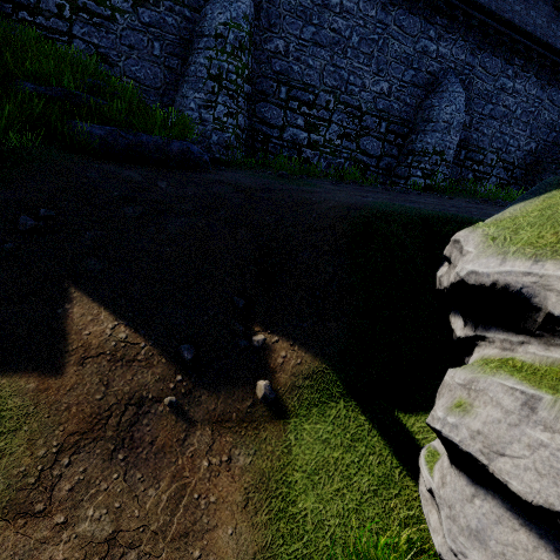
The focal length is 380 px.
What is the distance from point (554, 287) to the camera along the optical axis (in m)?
3.05

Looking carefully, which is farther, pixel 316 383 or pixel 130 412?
pixel 316 383

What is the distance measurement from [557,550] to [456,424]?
45.1 inches

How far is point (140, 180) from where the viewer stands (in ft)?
28.3

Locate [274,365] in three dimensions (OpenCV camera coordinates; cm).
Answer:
(-8, 142, 612)

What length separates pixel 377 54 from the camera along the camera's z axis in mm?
16294

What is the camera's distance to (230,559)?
4137mm

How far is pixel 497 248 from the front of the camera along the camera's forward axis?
141 inches

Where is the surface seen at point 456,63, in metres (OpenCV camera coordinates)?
(8.17, -9.94, 17.48)

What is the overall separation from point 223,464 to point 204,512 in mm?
639

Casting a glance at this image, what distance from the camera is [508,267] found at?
3.32m

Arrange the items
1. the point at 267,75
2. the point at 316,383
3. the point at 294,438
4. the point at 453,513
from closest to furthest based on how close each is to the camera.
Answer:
the point at 453,513
the point at 294,438
the point at 316,383
the point at 267,75

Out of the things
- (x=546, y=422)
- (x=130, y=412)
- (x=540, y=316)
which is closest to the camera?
(x=546, y=422)

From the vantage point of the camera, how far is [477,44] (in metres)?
17.4

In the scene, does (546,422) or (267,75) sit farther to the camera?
(267,75)

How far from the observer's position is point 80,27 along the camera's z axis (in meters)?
13.2

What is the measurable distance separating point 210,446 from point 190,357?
1307mm

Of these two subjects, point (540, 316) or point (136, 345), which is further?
point (136, 345)

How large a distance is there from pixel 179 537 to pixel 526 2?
76.7 ft

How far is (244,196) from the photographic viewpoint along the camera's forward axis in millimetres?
9154

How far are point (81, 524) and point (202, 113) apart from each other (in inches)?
510

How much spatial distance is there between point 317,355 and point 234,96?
36.7 ft

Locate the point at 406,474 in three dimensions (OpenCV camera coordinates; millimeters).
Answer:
(1831, 2809, 5212)
